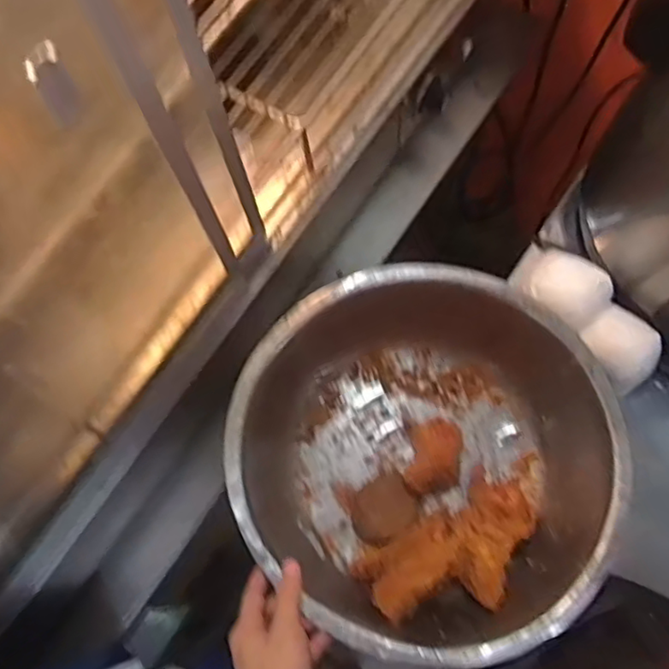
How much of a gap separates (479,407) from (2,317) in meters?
0.52

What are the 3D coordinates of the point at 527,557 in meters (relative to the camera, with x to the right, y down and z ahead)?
(0.200, 0.231, 0.649)

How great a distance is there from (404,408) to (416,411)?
1.4cm

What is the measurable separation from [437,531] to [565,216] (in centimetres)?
43.3

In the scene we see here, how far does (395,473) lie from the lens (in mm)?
703

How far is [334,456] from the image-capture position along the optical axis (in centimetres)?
72.9

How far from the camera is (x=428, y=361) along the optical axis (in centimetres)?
75.8

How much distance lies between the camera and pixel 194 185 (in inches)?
18.07

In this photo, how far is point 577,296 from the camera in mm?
690

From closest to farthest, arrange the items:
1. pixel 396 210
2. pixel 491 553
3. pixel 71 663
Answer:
pixel 491 553 < pixel 71 663 < pixel 396 210

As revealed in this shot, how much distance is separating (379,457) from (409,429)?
0.158ft

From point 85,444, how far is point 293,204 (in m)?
0.33

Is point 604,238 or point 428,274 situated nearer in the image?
point 428,274

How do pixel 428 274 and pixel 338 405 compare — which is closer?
pixel 428 274

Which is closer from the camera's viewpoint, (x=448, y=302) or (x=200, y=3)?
(x=200, y=3)

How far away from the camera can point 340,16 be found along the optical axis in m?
0.75

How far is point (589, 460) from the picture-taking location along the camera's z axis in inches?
25.79

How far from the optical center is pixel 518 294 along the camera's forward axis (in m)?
0.64

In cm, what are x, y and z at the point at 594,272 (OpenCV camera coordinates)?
(28.9, -6.9, 70.6)

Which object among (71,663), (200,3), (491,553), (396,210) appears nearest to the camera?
(200,3)

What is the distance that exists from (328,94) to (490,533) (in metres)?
0.50

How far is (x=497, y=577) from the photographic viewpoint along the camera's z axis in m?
0.61

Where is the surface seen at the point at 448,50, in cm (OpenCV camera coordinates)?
(14.5, -36.2, 81.3)
